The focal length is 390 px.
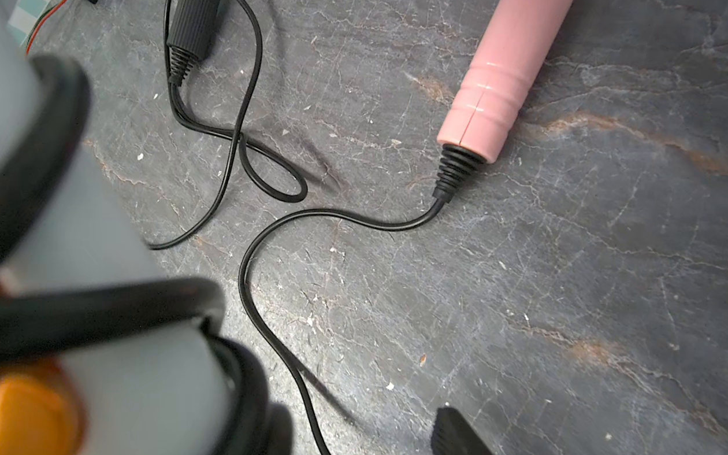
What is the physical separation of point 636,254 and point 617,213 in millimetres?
21

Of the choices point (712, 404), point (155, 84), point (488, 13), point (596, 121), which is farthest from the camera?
point (155, 84)

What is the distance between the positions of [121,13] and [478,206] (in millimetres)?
438

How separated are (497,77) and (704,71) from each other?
9.5cm

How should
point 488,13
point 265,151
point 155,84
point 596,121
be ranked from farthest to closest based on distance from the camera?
point 155,84, point 265,151, point 488,13, point 596,121

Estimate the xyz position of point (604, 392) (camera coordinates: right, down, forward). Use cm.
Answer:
(11.2, 7.4, 20.9)

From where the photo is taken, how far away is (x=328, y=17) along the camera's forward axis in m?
0.305

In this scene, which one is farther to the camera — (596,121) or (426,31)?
(426,31)

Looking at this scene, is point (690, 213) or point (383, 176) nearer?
point (690, 213)

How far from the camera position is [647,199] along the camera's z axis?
0.219 m

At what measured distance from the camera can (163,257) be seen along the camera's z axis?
31.7 cm

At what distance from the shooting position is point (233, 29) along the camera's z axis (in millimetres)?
338

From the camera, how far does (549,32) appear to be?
0.730ft

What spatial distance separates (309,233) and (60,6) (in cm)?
49.2

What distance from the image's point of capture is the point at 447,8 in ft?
0.897

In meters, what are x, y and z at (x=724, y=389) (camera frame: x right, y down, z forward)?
(0.152, 0.066, 0.198)

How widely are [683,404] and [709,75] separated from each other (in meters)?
0.146

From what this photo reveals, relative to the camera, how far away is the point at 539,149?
23.9 cm

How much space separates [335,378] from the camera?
250 mm

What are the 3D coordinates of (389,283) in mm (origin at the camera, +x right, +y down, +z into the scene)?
(14, 33, 251)

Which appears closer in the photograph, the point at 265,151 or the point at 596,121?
the point at 596,121

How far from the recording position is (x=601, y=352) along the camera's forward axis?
0.698 ft

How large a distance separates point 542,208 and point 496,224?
0.024m
